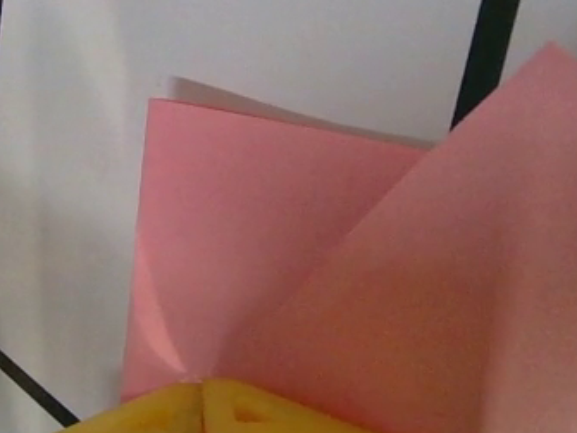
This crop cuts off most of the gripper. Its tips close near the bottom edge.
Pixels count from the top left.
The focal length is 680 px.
(1) How far is the pink paper at <524, 301> from the end effector fingertips?
Solution: roughly 0.046 meters
